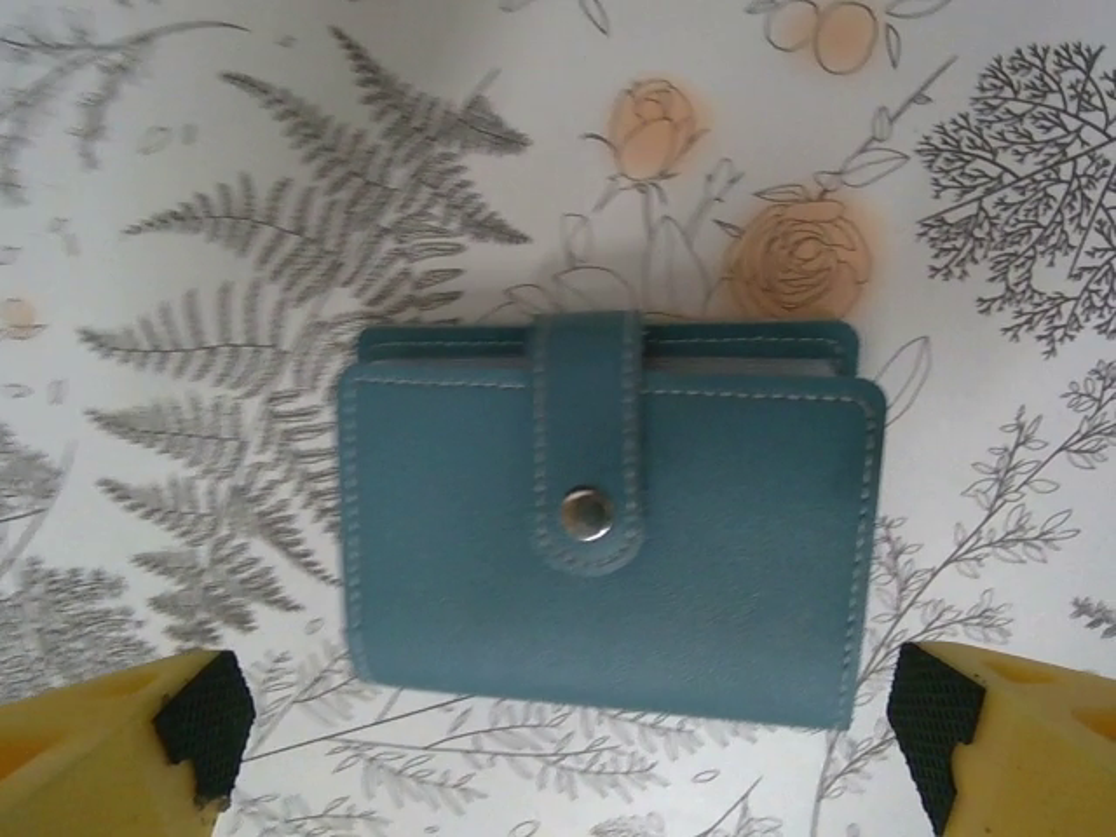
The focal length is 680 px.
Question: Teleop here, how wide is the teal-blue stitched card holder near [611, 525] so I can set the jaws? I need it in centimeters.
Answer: 10.1 centimeters

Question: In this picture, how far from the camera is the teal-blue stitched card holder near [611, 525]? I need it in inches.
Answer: 4.9 inches

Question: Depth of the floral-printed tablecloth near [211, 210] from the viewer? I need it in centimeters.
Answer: 15.5 centimeters

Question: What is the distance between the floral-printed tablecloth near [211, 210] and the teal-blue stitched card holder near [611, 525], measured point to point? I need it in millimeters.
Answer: 116 millimeters

